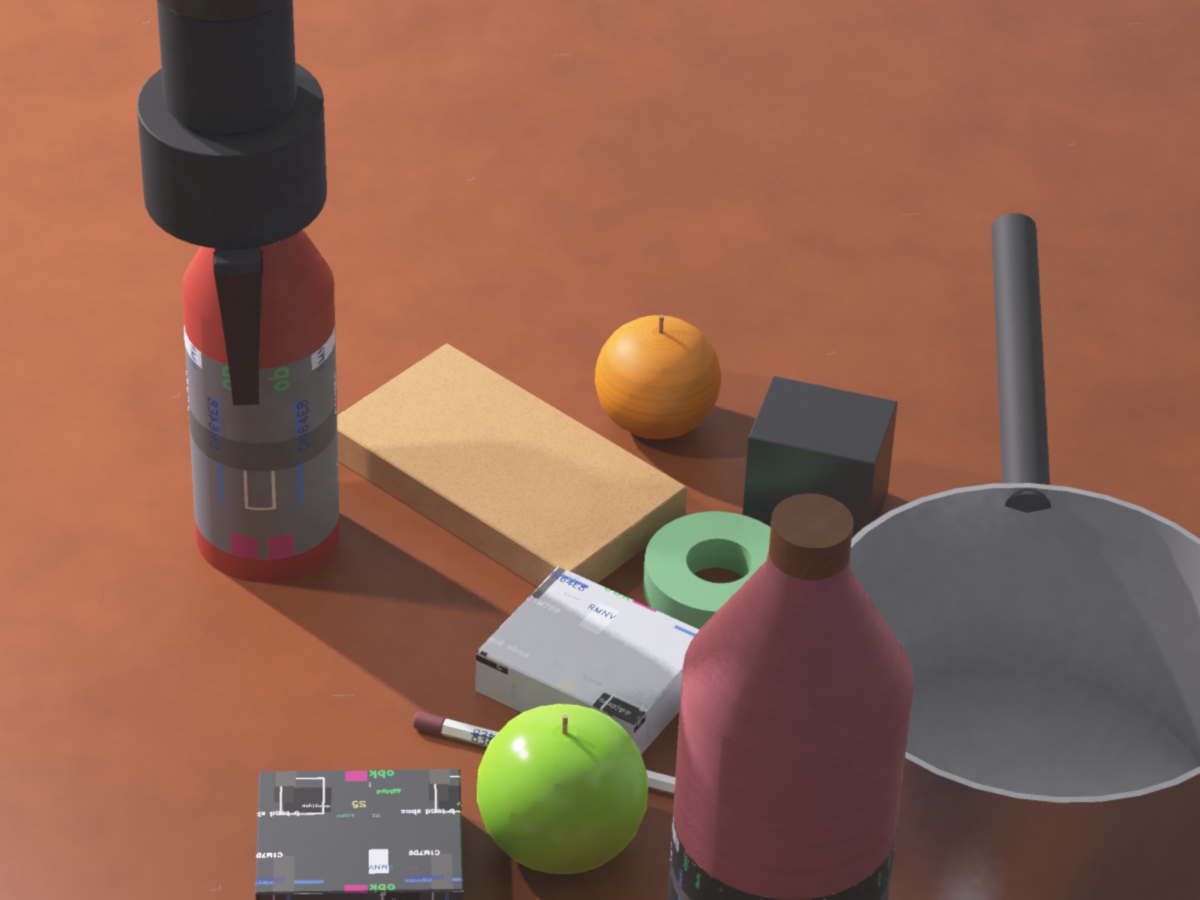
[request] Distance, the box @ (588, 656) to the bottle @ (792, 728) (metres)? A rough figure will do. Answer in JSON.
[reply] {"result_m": 0.3}
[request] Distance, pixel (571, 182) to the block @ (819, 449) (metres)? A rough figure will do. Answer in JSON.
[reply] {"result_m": 0.3}
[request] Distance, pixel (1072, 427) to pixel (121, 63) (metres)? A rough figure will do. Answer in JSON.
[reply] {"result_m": 0.6}
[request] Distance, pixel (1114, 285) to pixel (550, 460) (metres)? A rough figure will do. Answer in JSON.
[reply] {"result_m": 0.4}
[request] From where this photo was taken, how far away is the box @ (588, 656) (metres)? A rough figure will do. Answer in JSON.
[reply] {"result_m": 1.7}
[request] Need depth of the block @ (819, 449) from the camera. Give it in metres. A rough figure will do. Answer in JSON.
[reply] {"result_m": 1.7}
